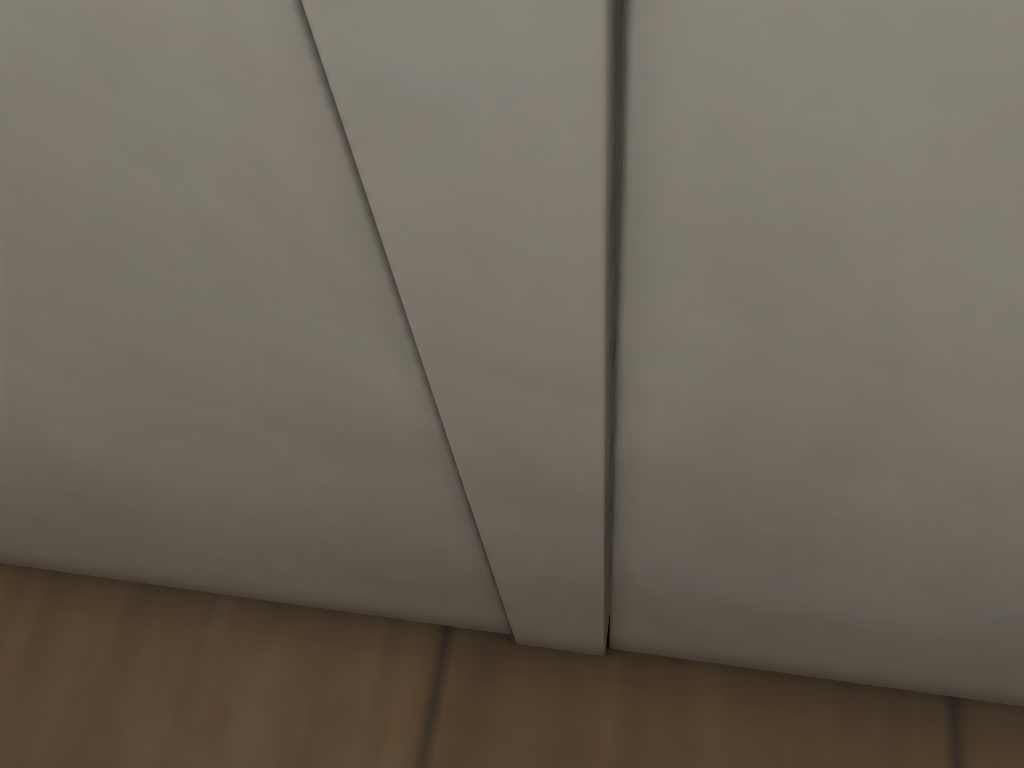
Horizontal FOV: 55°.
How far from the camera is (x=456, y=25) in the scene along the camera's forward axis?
0.175 meters

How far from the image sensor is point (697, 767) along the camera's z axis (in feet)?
1.861

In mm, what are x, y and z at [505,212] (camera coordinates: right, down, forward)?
(-1, -39, 221)

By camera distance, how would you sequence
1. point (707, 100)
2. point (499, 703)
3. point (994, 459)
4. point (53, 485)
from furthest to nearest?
1. point (499, 703)
2. point (53, 485)
3. point (994, 459)
4. point (707, 100)

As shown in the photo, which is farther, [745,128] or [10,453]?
[10,453]

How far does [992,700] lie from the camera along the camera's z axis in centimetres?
56.5

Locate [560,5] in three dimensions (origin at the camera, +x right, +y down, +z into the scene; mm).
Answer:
(8, -65, 167)

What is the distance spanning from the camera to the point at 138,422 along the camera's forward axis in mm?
388

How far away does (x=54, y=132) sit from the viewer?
22.9 cm

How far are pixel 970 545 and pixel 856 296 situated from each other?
17.5cm

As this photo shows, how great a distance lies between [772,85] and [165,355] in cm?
22.5

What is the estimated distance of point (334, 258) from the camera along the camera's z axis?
0.259 m

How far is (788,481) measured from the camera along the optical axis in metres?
0.339

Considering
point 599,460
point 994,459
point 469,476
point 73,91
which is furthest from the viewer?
point 469,476

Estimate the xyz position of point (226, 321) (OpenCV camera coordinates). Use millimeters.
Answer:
(-88, -19, 300)

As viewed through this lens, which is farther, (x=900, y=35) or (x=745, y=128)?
(x=745, y=128)

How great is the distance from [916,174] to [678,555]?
25.8 centimetres

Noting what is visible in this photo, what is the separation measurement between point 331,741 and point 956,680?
362 mm

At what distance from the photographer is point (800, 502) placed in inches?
13.92

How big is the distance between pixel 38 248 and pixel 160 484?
0.645 ft

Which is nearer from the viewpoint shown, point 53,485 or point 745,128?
point 745,128

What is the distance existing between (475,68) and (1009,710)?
0.545 m

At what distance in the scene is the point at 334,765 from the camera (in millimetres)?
584
